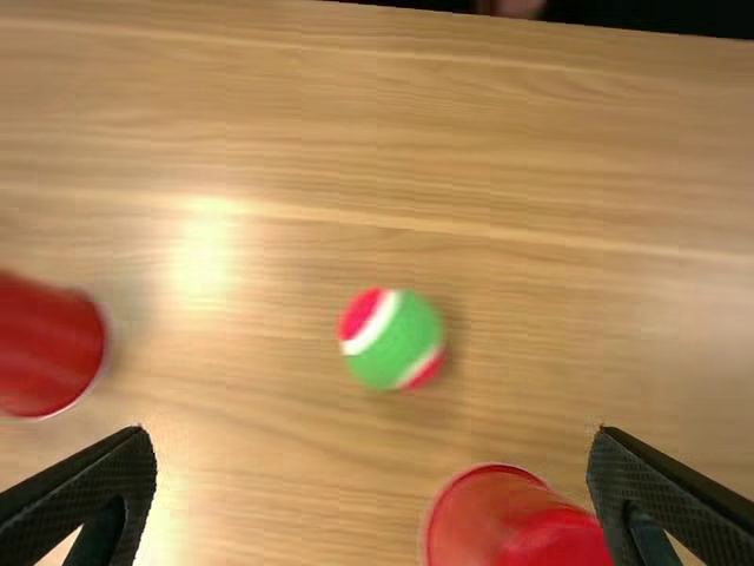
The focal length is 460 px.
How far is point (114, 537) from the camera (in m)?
0.082
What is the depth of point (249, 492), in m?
0.292
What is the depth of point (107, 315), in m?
0.333
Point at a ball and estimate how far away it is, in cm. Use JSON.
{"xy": [391, 330], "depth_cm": 26.4}
